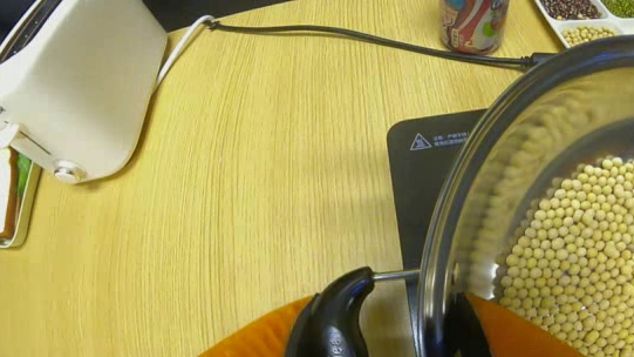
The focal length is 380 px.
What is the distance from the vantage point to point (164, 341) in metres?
0.255

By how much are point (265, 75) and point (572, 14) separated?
298mm

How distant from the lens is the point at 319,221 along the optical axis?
10.30 inches

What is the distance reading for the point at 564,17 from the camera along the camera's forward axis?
252mm

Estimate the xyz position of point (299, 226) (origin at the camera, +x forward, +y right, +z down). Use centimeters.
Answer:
(26.5, -1.3, 3.8)

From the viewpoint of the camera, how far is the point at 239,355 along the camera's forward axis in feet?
0.348

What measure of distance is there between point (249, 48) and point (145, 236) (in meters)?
0.231

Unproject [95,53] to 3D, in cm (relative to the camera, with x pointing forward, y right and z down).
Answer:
(28.0, -20.8, -11.7)

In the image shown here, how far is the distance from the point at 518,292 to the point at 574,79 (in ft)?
0.380

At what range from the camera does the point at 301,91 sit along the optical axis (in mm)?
319

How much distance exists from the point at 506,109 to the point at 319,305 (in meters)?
0.108

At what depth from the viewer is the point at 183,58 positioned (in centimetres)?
39.7

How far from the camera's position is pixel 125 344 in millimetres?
262

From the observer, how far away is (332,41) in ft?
1.107

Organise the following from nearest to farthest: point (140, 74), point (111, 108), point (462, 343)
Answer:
point (462, 343) → point (111, 108) → point (140, 74)

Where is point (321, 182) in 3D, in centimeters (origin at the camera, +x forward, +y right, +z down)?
(27.4, 0.3, 0.3)

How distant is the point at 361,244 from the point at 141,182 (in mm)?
217

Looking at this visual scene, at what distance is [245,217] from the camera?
0.920ft

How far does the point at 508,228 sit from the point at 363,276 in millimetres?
78

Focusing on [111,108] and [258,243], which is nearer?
[258,243]

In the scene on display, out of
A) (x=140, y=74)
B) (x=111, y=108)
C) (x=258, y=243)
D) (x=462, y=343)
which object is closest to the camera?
(x=462, y=343)

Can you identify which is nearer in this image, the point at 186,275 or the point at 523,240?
the point at 523,240

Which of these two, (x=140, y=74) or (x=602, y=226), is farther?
(x=140, y=74)
